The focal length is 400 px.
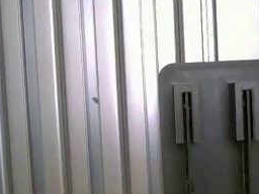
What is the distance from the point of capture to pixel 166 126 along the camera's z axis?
26.2cm

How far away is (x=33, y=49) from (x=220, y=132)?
137mm

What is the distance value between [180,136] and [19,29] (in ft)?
0.428

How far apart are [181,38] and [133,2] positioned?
0.131 ft

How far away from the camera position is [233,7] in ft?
0.870

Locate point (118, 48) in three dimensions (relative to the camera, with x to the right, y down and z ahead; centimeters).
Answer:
(-0.7, -3.3, 27.4)

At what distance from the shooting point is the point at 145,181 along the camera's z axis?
26.8cm

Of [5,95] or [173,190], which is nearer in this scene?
[173,190]

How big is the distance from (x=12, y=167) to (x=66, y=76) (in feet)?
0.237

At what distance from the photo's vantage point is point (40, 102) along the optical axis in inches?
10.87

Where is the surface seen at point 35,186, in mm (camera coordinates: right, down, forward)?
(-64, 62, 276)

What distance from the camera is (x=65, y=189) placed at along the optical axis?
273 millimetres

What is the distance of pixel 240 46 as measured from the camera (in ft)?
0.865

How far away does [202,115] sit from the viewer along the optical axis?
257 millimetres

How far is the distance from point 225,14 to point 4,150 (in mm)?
175

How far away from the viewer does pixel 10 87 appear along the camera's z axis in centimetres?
27.8

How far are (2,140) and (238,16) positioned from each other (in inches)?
7.06

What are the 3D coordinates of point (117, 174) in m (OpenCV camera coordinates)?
(-0.008, 0.053, 0.270)

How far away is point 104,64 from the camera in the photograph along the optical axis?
10.75 inches
